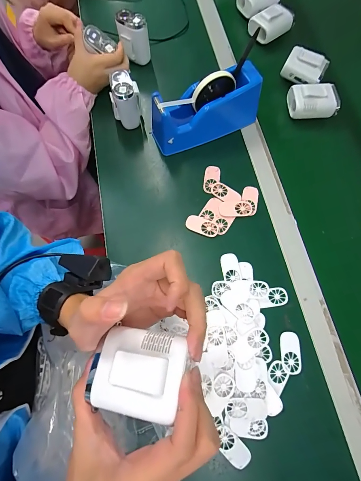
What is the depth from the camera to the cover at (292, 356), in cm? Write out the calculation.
Edge pixels: (288, 331), (292, 375)
True span across the view ≈ 6.6 cm
Span in the image = sqrt((292 - 288)^2 + (375 - 331)^2) = 44 px
Focal length ≈ 260 px
Distance from the camera = focal length * true span / span in the image = 260 * 6.6 / 44 = 39.0 cm
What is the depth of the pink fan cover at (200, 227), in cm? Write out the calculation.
Edge pixels: (186, 220), (218, 232)
True span across the view ≈ 6.0 cm
Span in the image = sqrt((218 - 186)^2 + (232 - 220)^2) = 34 px
Distance from the camera = focal length * true span / span in the image = 260 * 6.0 / 34 = 45.9 cm
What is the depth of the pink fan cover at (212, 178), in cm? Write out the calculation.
Edge pixels: (213, 166), (209, 194)
True span across the view ≈ 5.3 cm
Span in the image = sqrt((213 - 209)^2 + (194 - 166)^2) = 28 px
Distance from the camera = focal length * true span / span in the image = 260 * 5.3 / 28 = 49.2 cm
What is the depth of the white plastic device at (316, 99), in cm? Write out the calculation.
Edge pixels: (286, 102), (339, 99)
True span across the view ≈ 10.7 cm
Span in the image = sqrt((339 - 286)^2 + (102 - 99)^2) = 53 px
Distance from the camera = focal length * true span / span in the image = 260 * 10.7 / 53 = 52.5 cm
